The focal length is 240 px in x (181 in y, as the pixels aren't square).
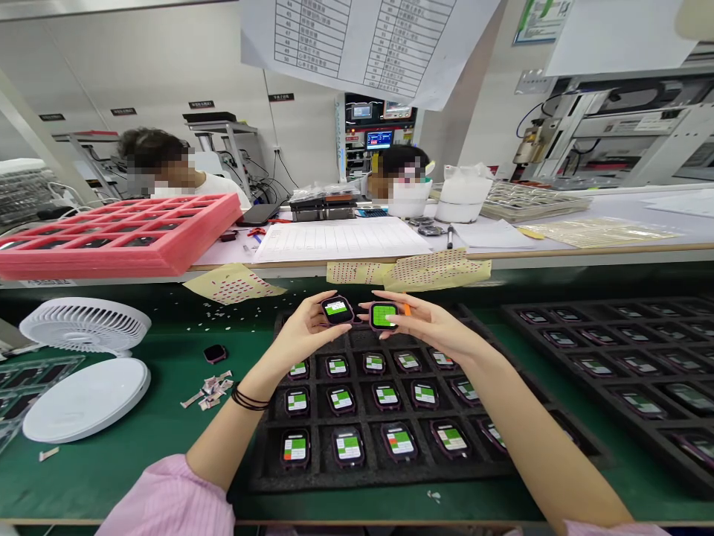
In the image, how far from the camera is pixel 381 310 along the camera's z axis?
0.32m

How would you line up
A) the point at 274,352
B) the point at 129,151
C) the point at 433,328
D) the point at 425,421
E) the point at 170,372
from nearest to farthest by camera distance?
the point at 274,352 → the point at 433,328 → the point at 425,421 → the point at 170,372 → the point at 129,151

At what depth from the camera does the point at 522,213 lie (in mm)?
570

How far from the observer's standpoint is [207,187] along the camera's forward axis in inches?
40.53

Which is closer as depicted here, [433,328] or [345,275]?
[433,328]

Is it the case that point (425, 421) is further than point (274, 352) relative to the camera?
Yes

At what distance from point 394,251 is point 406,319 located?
0.577ft

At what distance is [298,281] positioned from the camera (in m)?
0.74

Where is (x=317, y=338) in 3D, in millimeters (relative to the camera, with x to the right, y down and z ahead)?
(-47, 111, 278)

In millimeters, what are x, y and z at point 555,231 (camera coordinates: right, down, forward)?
(373, -93, 519)

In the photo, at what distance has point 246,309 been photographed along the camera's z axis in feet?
1.99

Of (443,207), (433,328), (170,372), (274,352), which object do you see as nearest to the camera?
(274,352)

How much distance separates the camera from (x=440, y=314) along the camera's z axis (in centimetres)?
29.9

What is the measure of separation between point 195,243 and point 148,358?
34.2 centimetres

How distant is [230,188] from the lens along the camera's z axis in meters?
1.09

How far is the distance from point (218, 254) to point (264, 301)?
0.29m

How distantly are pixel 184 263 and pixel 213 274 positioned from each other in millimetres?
51

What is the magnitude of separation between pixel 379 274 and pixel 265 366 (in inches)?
10.48

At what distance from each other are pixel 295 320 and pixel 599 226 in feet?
2.12

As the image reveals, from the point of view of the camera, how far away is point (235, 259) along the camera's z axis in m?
0.39

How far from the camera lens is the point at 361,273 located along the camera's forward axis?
0.43 meters

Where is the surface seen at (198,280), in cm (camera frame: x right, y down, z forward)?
(-29.1, 2.9, 39.6)

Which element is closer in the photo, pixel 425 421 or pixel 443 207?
pixel 425 421
